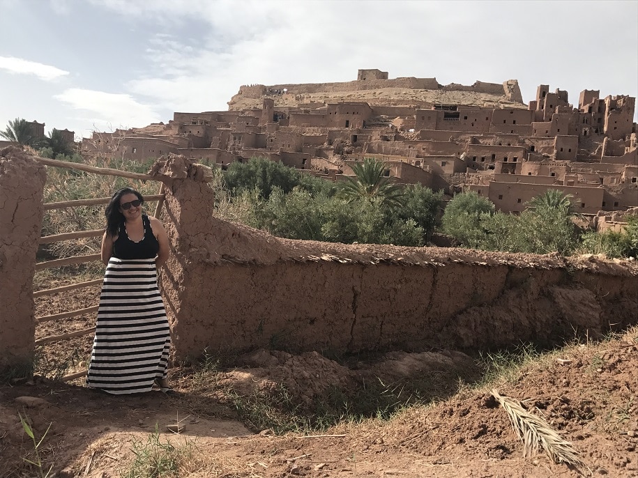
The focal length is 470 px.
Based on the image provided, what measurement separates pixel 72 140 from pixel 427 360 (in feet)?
107

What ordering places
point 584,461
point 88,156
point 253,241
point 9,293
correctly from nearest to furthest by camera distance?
point 584,461
point 9,293
point 253,241
point 88,156

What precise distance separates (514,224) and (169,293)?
16.1 metres

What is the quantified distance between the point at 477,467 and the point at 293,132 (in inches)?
1435

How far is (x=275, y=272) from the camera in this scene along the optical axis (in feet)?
16.1

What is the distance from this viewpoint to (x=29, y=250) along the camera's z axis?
3.47m

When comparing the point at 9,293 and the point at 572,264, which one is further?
the point at 572,264

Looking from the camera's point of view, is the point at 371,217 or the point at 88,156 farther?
the point at 88,156

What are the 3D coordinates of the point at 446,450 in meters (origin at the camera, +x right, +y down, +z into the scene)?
(0.73, 1.20, 2.70)

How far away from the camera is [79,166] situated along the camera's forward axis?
3.96 meters

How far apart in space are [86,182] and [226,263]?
7.11 metres

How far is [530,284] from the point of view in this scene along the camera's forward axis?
696 cm

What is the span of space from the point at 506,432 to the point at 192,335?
2772 millimetres

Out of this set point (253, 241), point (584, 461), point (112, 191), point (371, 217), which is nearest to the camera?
point (584, 461)

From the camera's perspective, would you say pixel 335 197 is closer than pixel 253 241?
No

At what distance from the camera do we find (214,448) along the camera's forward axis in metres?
2.76

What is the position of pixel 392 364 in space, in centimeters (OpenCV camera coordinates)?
(82, 141, 532)

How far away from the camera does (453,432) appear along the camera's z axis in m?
2.89

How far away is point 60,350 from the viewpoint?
178 inches

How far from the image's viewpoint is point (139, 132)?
44.9 metres

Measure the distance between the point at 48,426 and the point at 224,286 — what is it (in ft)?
6.51

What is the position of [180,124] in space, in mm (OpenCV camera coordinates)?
(-12952, -10706, 44219)

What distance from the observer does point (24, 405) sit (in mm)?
2939
